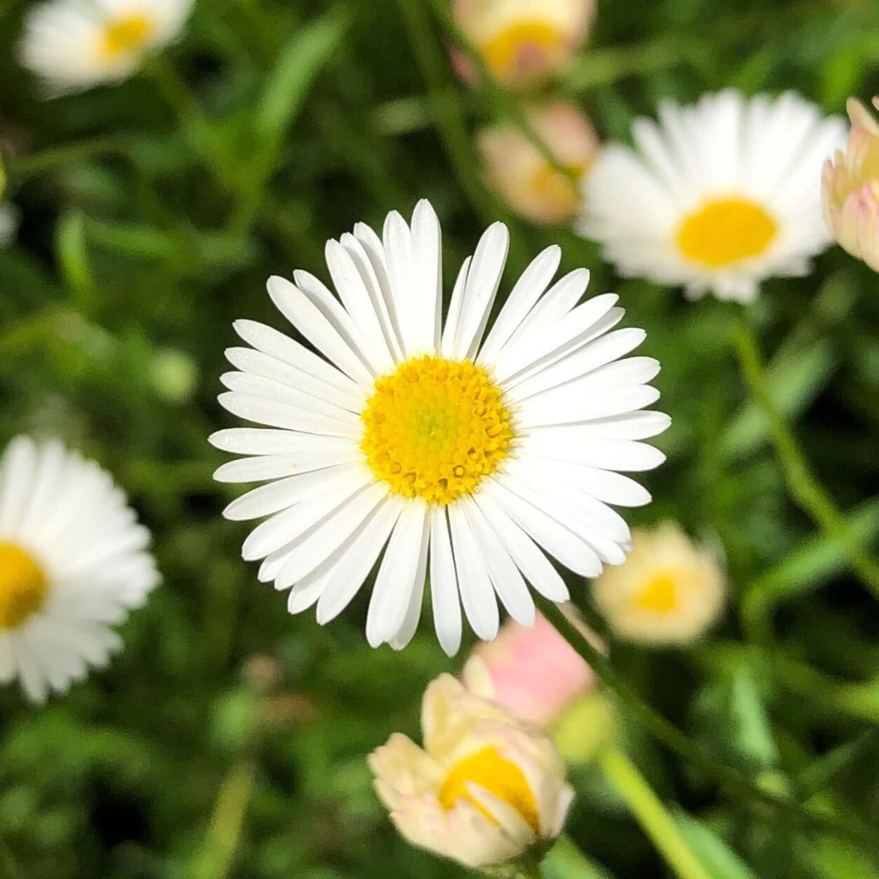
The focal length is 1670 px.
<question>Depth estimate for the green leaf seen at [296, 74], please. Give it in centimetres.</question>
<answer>12.6 centimetres</answer>
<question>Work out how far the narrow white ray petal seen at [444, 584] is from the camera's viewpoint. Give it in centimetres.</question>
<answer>7.6 centimetres</answer>
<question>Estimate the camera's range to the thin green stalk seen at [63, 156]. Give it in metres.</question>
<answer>0.105 metres</answer>
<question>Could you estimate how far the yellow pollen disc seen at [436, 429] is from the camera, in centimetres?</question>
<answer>8.2 centimetres</answer>
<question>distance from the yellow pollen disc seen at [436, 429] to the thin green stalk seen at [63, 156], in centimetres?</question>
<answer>3.7 centimetres</answer>
